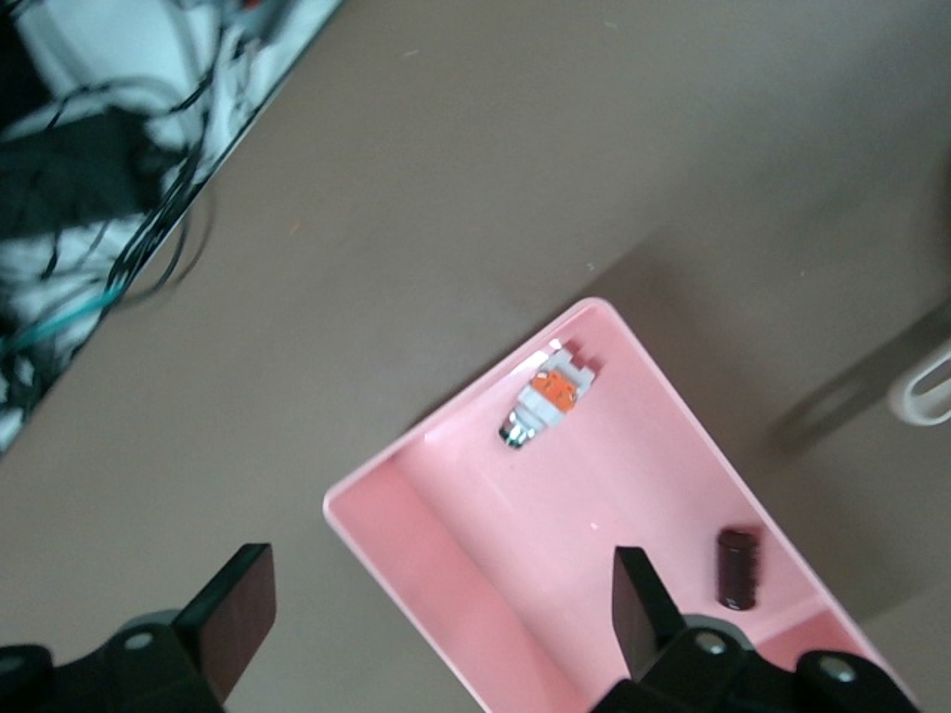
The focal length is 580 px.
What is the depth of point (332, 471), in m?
0.508
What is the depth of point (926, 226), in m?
0.379
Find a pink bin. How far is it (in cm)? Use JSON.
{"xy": [486, 538], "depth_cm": 48.8}
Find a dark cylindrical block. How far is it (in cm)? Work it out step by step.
Pixel: (737, 545)
Endpoints: (737, 531), (737, 609)
Size in pixels = 609 - 531 = 78 px
Actual size: about 6.0 cm
Distance from the camera = focal length * actual size / size in pixels = 580 * 6.0 / 78 = 44.6 cm
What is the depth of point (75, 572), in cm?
59.5
